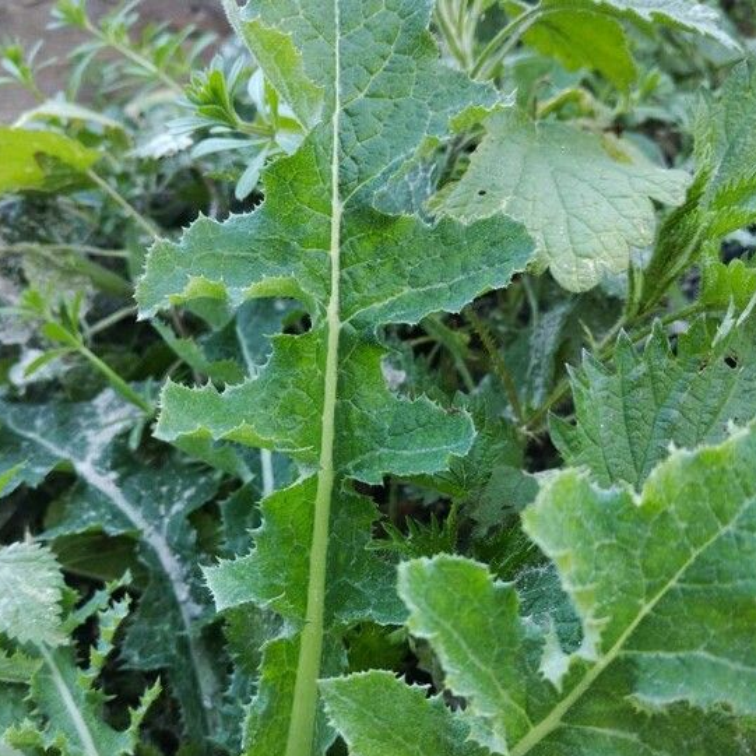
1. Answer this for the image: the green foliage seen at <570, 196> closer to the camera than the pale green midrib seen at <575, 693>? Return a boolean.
false
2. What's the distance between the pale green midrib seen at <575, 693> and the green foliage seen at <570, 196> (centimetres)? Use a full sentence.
A string stretched from the pale green midrib seen at <575, 693> to the green foliage seen at <570, 196> would measure 16.5 cm.
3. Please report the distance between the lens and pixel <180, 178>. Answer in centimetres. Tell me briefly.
The z-distance from the camera to pixel <180, 178> is 66.9 cm.
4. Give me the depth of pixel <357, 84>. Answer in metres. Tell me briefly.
Pixel <357, 84> has a depth from the camera of 0.458 m.
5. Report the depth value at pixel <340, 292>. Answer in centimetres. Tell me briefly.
Along the camera's viewing axis, pixel <340, 292> is 46.7 cm out.
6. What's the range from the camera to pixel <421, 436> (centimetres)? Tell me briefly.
Pixel <421, 436> is at a depth of 45.6 cm.
